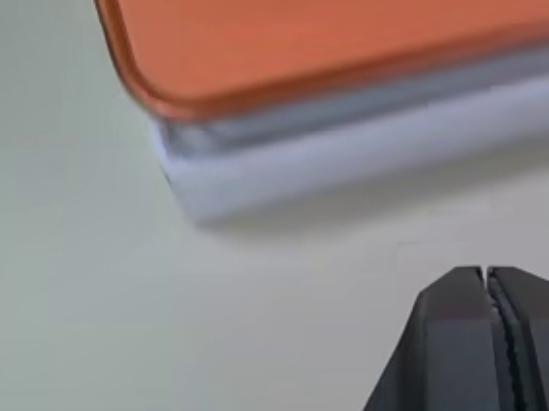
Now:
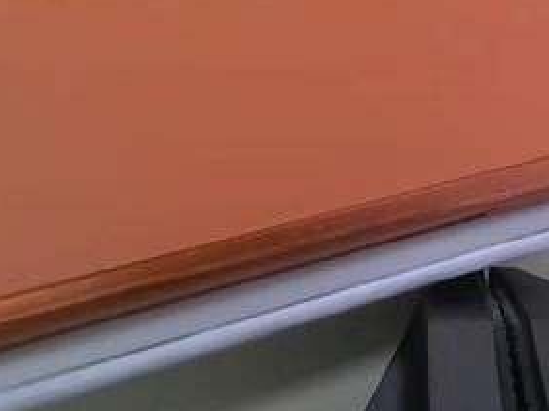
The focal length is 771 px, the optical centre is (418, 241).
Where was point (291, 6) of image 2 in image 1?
[493, 6]
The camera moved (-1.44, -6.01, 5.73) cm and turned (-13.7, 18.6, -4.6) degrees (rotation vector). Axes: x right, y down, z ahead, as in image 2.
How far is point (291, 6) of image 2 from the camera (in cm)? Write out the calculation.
Match in image 1: (493, 6)
Lens distortion: small
Without the rotation = (493, 6) rotated by (13.7, -18.6, 4.6) degrees = (262, -227)
Shift in y = -227 − 6 = -233 px
Pixels from centre = -227 − 241 = -468 px
Depth = (focal length × move down − pixels from centre × move ahead) / shift = (771 × (-6.01) − (-468) × 5.73) / (-233) = (-4633.71 − (-2681.64)) / (-233) = -1952.07 / (-233) = 8.4 cm
